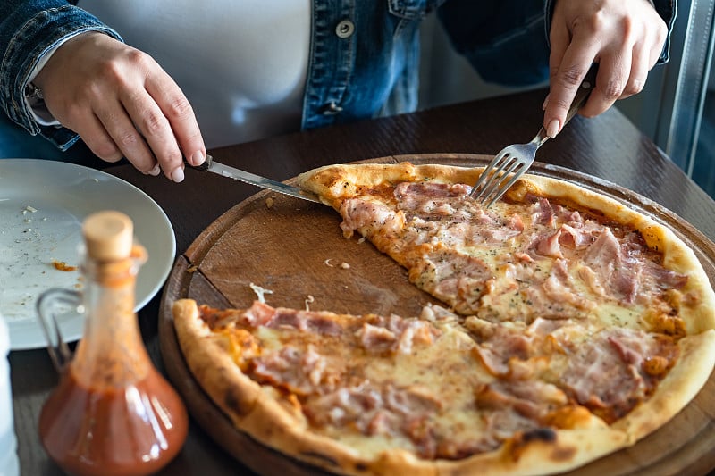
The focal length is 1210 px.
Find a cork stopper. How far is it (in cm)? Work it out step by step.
Position in the image: (108, 236)
Opposite edges: (82, 227), (132, 243)
Size in the image = √((132 - 82)² + (243 - 227)²) = 52 px
Real size ≈ 2.8 cm
Depth = focal length · real size / size in the image = 1210 · 2.8 / 52 = 65.2 cm
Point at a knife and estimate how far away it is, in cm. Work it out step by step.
Position in the image: (254, 179)
Opposite edges: (184, 161), (323, 204)
Size in the image = √((323 - 184)² + (204 - 161)²) = 145 px
Real size ≈ 11.4 cm
Depth = focal length · real size / size in the image = 1210 · 11.4 / 145 = 95.1 cm
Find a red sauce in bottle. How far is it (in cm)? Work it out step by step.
Position in the image: (113, 427)
Opposite edges: (39, 429), (186, 425)
Size in the image = √((186 - 39)² + (429 - 425)²) = 147 px
Real size ≈ 8.4 cm
Depth = focal length · real size / size in the image = 1210 · 8.4 / 147 = 69.1 cm
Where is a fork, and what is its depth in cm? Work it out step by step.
Position in the image: (523, 153)
Opposite edges: (476, 199), (596, 63)
Size in the image = √((596 - 476)² + (199 - 63)²) = 181 px
Real size ≈ 14.7 cm
Depth = focal length · real size / size in the image = 1210 · 14.7 / 181 = 98.3 cm
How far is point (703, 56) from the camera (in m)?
1.299
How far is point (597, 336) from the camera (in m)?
0.830
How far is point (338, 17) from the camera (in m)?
1.121
